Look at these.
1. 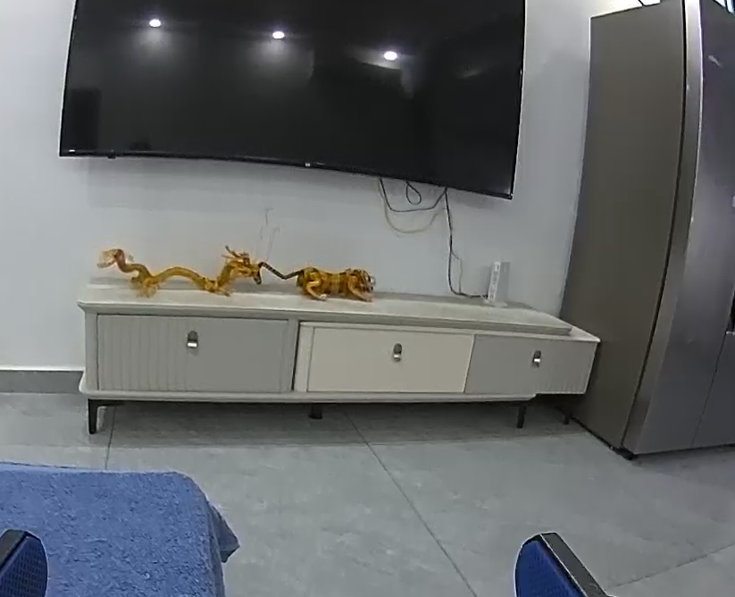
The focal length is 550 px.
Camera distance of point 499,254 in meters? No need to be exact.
2.1

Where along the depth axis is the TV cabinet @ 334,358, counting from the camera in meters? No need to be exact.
1.7

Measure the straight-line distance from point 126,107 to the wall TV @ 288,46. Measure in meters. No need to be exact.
0.5

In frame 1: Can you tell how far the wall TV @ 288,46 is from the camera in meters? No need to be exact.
1.6

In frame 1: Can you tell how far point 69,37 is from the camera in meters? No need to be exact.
1.5

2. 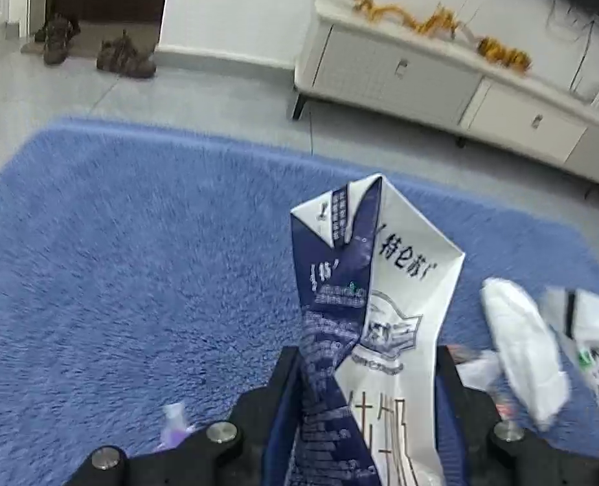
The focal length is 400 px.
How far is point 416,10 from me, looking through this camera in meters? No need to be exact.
1.4

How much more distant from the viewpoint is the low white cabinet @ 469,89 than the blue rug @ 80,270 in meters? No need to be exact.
1.1

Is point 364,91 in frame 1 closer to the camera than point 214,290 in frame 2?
no

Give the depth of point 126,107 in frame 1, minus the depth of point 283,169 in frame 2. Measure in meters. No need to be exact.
1.2

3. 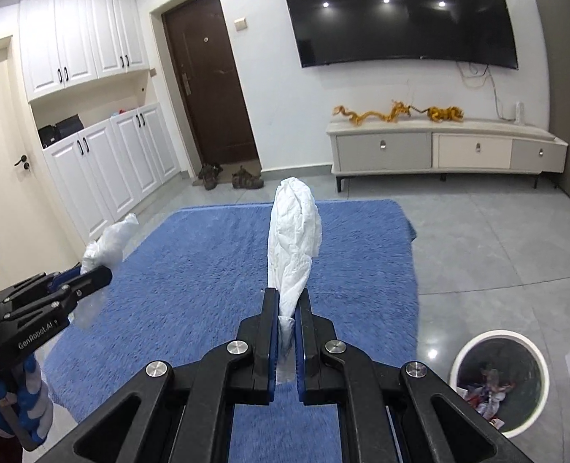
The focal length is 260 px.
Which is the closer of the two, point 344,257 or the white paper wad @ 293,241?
white paper wad @ 293,241

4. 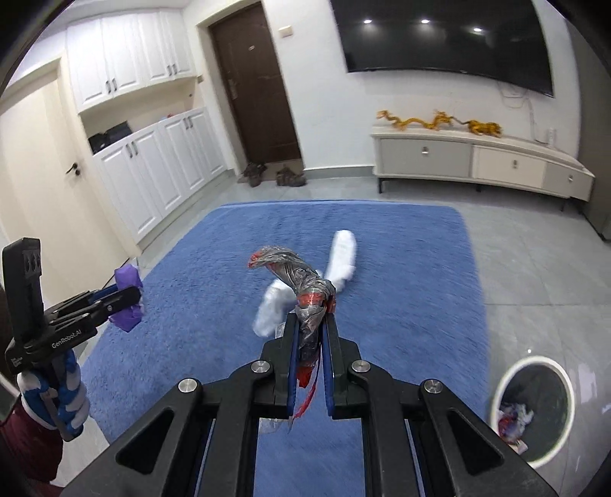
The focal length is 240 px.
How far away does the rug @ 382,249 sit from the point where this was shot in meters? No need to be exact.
0.4

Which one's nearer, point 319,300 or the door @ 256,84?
point 319,300

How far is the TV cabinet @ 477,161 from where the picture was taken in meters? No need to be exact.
1.1

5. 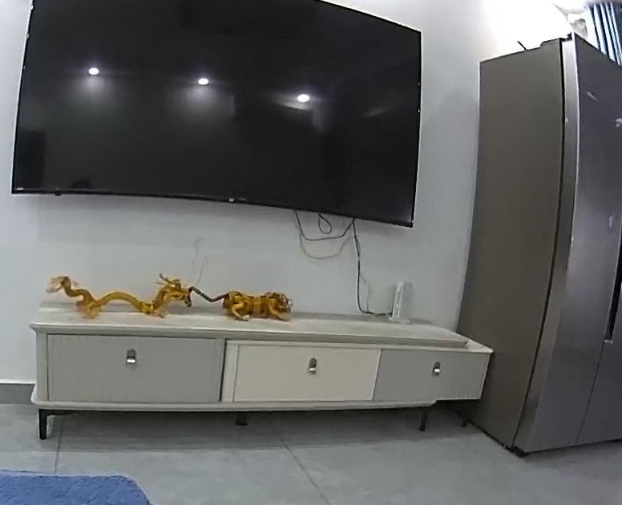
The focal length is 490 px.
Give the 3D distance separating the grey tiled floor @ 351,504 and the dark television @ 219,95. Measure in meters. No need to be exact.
1.5

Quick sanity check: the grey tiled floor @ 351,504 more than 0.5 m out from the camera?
yes

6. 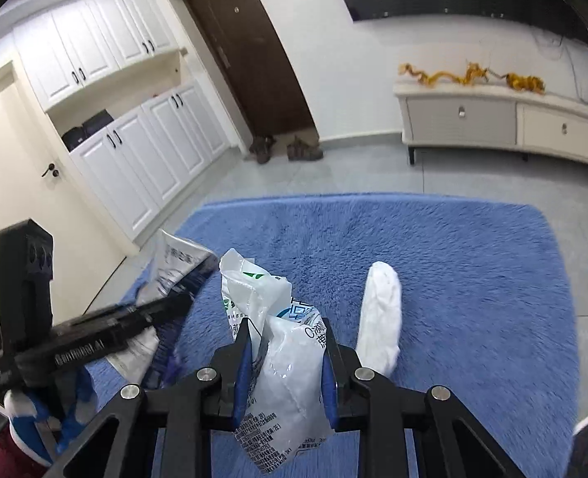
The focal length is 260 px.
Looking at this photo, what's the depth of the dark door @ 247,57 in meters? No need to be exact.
2.0

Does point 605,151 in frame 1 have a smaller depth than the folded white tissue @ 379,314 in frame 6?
no

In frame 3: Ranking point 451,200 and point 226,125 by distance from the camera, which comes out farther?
point 226,125

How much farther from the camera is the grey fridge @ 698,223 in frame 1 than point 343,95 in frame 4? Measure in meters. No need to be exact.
0.3

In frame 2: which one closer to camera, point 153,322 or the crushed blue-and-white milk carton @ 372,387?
crushed blue-and-white milk carton @ 372,387

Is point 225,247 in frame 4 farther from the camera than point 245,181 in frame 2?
yes

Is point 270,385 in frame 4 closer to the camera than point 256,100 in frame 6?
yes

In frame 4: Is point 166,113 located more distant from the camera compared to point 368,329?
yes

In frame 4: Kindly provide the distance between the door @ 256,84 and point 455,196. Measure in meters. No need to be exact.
2.2

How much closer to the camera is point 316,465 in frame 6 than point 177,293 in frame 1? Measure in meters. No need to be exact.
1.5

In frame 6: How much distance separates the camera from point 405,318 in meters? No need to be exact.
0.2

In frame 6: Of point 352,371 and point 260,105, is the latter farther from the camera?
yes

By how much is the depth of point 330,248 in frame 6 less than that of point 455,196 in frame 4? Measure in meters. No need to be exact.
1.0

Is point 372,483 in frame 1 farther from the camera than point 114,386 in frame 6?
yes

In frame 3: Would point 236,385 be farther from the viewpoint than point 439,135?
no

